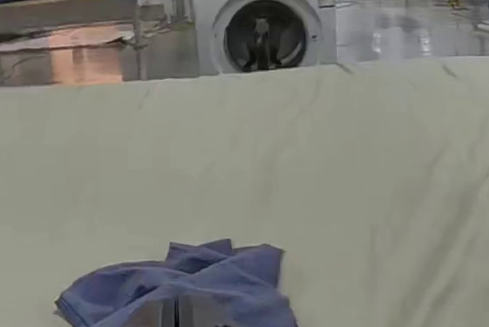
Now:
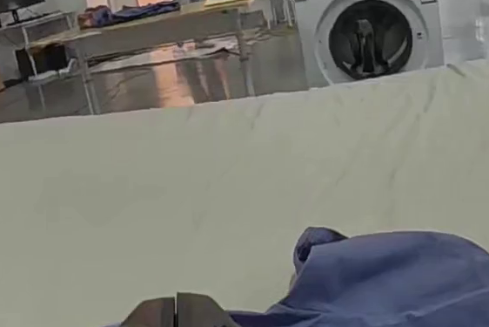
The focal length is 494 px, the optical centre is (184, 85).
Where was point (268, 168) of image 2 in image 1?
[150, 148]
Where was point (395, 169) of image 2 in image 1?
[275, 155]
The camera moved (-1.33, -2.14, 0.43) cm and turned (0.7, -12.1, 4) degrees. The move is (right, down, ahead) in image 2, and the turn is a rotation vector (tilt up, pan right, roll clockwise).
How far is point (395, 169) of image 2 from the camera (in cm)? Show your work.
Same point in image 1: (275, 155)
Lens distortion: too large to triangulate
Depth ≈ 59.8 cm
